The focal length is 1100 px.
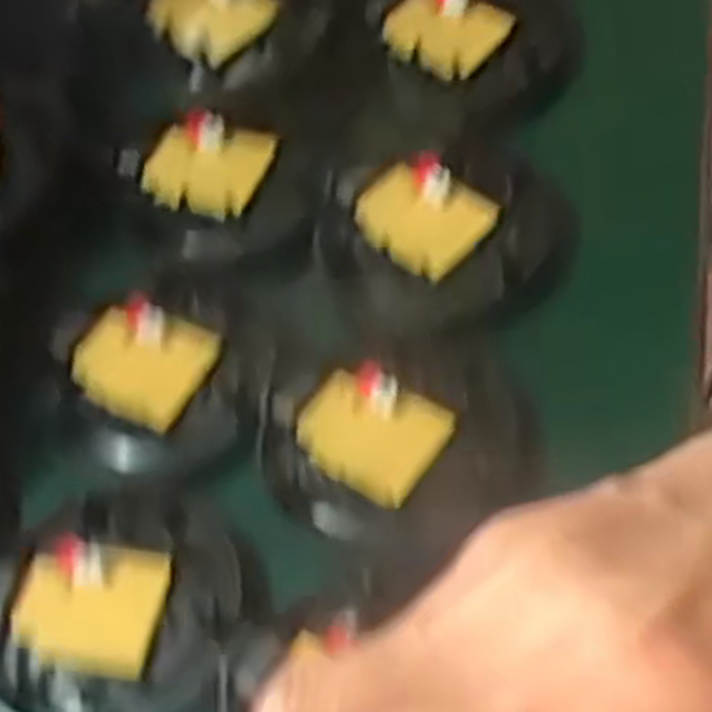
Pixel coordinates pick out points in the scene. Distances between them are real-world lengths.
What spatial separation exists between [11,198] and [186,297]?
0.194ft

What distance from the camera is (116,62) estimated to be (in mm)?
381

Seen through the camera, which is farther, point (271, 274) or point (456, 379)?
point (271, 274)

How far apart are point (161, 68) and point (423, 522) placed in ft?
0.589

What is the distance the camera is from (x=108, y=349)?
33.3cm

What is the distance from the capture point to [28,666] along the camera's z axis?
0.934ft

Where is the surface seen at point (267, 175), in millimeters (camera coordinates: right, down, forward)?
(-27, -56, 368)

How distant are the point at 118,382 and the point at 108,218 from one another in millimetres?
60

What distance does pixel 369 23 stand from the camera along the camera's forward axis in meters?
0.384

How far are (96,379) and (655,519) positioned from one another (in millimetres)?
205

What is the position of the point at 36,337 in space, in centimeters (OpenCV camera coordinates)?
(-9.2, -0.4, 33.6)

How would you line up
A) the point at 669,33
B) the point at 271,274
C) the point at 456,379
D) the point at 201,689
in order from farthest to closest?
the point at 669,33, the point at 271,274, the point at 456,379, the point at 201,689

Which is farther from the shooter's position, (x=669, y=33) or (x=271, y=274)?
(x=669, y=33)

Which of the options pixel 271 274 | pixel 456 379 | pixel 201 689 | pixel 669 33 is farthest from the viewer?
pixel 669 33

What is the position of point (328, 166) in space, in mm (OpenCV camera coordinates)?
(-8, -59, 365)

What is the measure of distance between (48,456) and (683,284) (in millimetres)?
433

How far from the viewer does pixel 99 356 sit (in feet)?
1.093

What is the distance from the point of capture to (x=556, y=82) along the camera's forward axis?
36.4cm

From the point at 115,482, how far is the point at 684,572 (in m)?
0.195

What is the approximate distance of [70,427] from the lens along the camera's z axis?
1.051 feet

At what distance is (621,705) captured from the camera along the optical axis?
0.138 metres

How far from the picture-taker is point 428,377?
1.033ft
